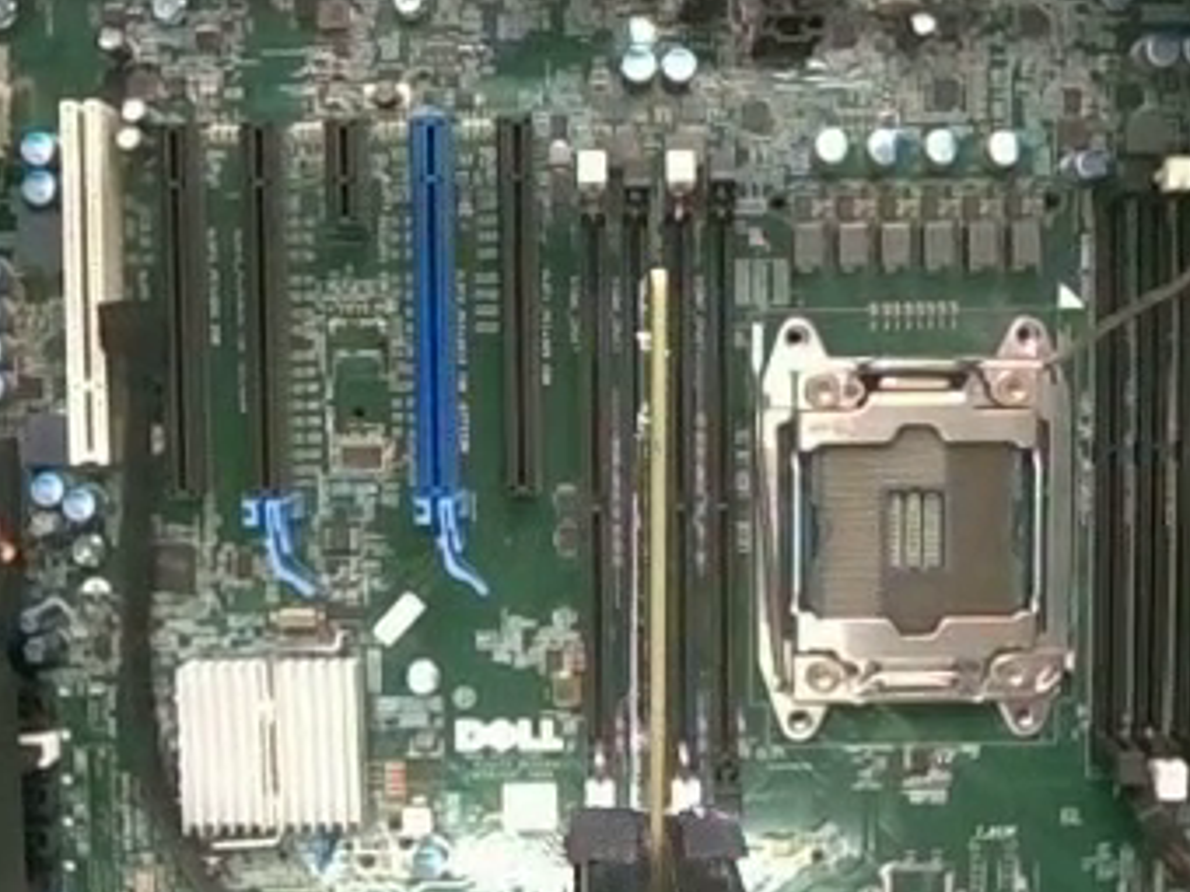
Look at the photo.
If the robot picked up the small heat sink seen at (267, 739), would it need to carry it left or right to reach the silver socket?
Right
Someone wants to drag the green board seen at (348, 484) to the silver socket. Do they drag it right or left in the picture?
Right
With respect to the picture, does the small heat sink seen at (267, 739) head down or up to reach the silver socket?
Up
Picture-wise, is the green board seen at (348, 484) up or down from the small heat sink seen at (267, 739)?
Up
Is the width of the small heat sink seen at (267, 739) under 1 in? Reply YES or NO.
NO
